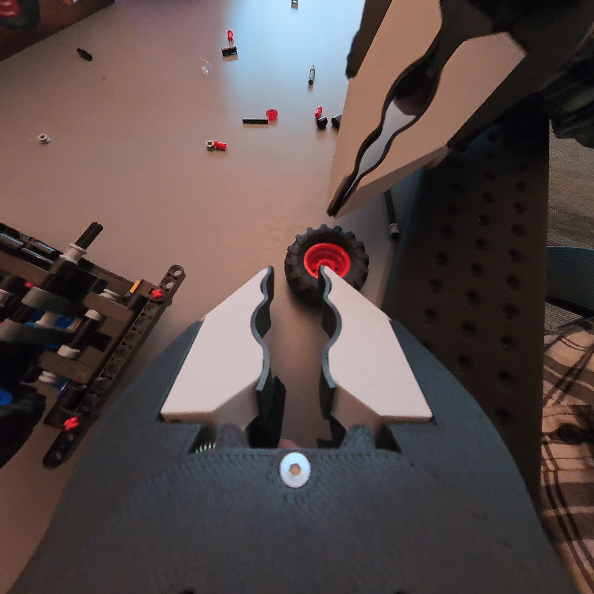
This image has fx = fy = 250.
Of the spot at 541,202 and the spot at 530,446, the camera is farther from the spot at 541,202.
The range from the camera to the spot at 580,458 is 14.1 centimetres.
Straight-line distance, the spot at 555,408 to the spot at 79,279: 28.5 centimetres.
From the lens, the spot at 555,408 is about 15.6 centimetres away.
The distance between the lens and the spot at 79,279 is 12.5 centimetres.
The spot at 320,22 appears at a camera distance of 29.1 centimetres.
